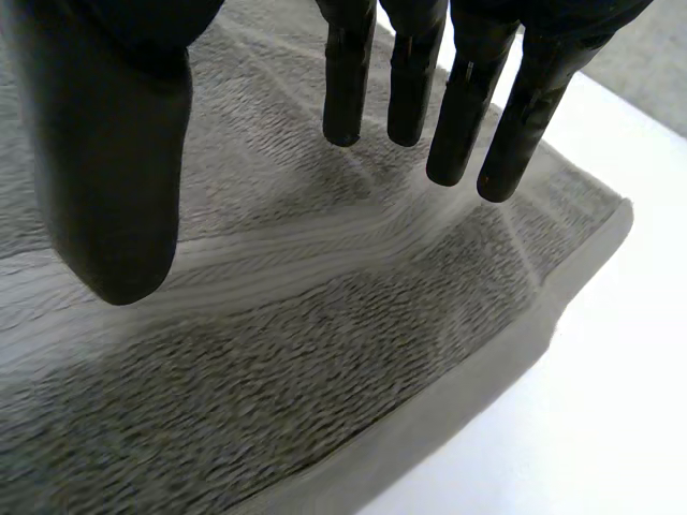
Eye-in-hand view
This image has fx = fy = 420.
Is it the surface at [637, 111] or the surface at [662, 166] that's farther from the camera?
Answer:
surface at [637, 111]
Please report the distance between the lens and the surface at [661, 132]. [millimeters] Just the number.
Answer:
564
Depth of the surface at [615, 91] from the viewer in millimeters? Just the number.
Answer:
605
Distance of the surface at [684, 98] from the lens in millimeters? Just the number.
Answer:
563
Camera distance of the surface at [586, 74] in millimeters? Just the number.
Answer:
614
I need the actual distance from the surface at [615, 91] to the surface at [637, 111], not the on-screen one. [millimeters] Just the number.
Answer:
44
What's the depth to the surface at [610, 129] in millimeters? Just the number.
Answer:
494
